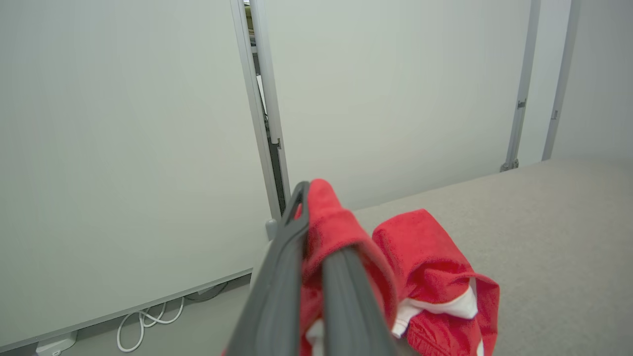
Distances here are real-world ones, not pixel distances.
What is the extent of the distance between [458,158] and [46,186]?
1.344 meters

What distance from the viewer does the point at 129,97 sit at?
557 millimetres

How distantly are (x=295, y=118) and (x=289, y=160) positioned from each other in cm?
13.0

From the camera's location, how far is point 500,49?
0.891 m

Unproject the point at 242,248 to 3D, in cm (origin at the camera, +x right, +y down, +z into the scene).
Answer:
(-23.8, 23.7, 79.4)

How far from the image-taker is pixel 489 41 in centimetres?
86.1

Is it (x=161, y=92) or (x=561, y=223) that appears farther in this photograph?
(x=161, y=92)

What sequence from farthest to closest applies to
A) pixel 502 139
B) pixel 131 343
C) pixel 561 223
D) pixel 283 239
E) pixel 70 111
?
pixel 502 139 → pixel 131 343 → pixel 70 111 → pixel 561 223 → pixel 283 239

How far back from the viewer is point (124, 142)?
0.582 metres

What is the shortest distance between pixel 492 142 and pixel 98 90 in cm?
139.3

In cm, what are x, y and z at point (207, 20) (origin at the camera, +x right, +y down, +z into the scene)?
(-25.4, -37.4, 56.5)

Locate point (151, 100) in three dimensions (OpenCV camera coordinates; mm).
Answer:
(-394, -185, 575)

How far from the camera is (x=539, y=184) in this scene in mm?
557

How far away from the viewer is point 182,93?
59.6 cm

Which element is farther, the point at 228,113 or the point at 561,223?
the point at 228,113

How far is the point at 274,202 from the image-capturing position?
78.6cm

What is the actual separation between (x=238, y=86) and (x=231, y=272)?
593mm

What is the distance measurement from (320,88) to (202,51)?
1.057 feet

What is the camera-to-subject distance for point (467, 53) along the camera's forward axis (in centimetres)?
84.4

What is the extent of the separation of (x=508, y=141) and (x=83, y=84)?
1.540 meters

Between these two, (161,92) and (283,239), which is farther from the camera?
(161,92)

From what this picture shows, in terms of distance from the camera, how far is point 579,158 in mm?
682

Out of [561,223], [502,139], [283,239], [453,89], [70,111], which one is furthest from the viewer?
[502,139]
